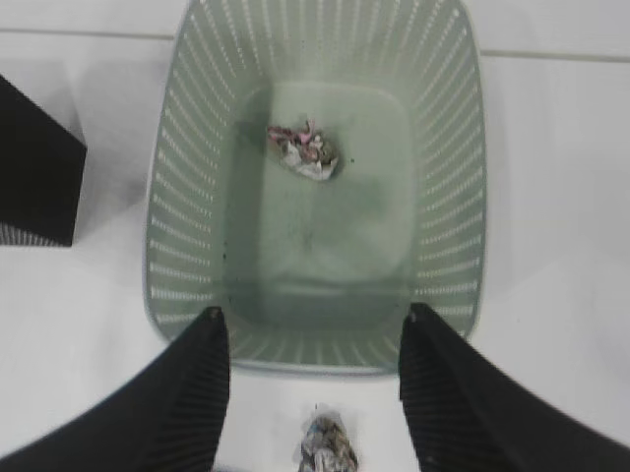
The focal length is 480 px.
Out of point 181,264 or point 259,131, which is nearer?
point 181,264

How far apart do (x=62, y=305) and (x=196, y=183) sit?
0.380 ft

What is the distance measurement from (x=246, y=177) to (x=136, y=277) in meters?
0.093

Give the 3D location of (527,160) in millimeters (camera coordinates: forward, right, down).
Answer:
(322, 140, -37)

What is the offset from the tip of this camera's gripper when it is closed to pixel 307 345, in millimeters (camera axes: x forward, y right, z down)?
(136, -4, 43)

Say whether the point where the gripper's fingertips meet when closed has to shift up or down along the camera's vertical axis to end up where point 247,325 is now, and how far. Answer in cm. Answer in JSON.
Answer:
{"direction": "down", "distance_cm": 4.0}

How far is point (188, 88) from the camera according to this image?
0.848ft

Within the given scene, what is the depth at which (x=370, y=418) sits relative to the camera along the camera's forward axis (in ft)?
0.925

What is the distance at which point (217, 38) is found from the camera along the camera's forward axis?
0.279 m

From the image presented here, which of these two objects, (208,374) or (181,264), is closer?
(208,374)

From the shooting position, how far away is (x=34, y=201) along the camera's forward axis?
0.265 metres

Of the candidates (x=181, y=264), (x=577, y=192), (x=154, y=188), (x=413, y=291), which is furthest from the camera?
(x=577, y=192)

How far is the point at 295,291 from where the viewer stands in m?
0.298

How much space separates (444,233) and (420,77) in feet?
0.337

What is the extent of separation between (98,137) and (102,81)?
0.138ft

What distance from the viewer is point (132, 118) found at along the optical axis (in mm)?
330

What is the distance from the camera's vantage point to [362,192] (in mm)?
313

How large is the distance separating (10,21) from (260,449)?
34.1cm

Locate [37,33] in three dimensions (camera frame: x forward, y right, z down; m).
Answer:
(0.347, -0.199, -0.131)

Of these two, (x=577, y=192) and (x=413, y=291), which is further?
(x=577, y=192)

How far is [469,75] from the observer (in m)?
0.247

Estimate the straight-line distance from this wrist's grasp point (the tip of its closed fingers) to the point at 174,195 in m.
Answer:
0.148

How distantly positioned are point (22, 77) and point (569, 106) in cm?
37.7

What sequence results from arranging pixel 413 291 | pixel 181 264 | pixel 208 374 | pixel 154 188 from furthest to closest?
pixel 413 291
pixel 181 264
pixel 154 188
pixel 208 374

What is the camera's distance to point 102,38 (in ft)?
1.133

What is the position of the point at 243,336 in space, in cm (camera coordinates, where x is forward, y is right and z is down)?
(26.2, -3.9, 6.5)

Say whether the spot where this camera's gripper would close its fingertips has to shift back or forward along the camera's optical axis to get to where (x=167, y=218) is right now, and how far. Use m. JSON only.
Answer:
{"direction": "forward", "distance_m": 0.115}
